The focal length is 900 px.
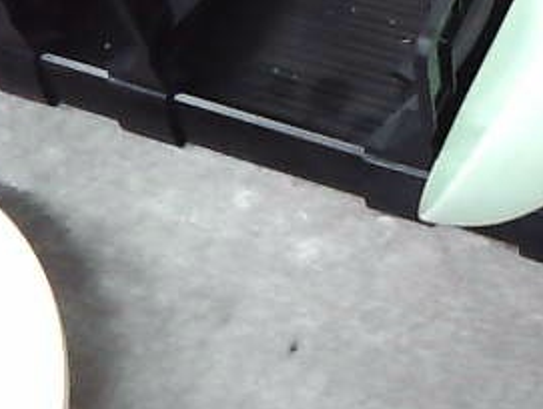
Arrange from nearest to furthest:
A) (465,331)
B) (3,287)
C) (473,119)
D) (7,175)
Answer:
(473,119) < (465,331) < (3,287) < (7,175)

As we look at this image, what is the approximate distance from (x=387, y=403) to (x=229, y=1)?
15.2 centimetres

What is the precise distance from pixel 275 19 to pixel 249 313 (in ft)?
0.362

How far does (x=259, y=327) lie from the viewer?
27.4cm

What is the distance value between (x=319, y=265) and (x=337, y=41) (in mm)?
84

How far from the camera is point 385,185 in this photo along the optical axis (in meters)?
0.272

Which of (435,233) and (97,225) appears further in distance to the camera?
(97,225)

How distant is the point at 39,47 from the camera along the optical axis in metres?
0.324

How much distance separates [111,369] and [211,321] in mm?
32

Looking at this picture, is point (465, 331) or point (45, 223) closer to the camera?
point (465, 331)

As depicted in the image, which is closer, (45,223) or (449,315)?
(449,315)

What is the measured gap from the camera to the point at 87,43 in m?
0.330

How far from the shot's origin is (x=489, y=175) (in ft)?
0.563

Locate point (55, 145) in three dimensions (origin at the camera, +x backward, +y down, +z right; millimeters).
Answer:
(-332, -20, -73)

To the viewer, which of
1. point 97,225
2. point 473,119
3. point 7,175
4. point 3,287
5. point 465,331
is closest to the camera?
point 473,119

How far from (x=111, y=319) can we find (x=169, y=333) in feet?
0.065

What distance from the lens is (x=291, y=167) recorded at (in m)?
0.296

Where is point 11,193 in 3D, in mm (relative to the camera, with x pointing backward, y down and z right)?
(-325, -3, -85)

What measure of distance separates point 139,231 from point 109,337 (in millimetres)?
37

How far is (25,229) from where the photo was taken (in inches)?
12.43

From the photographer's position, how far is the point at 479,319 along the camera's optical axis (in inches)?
10.11

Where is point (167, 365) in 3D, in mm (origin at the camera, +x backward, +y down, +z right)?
(-276, 48, -30)

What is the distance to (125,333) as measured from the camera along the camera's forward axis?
286 millimetres
